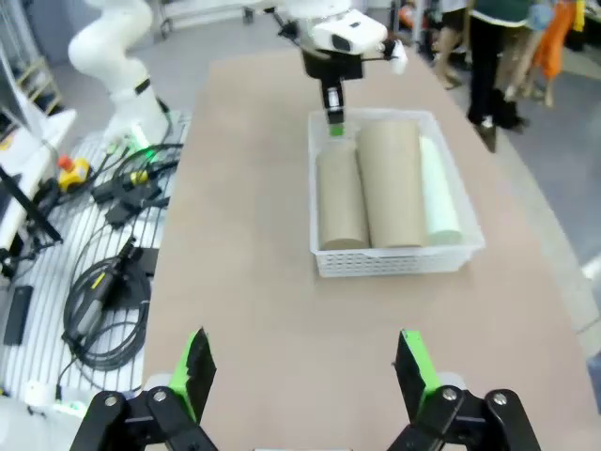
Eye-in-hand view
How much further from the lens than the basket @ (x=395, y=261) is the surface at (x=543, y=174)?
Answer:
The surface at (x=543, y=174) is farther by 1.297 m.
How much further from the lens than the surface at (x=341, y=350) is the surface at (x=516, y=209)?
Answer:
The surface at (x=516, y=209) is farther by 0.105 m.
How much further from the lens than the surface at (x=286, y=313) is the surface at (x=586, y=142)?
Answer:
The surface at (x=586, y=142) is farther by 1.467 m.
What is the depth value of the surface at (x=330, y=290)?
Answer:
It's about 0.435 m away.
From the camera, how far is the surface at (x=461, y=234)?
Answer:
I'd estimate 0.408 m.
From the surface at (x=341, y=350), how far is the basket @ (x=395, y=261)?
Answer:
About 0.127 m, straight-line.
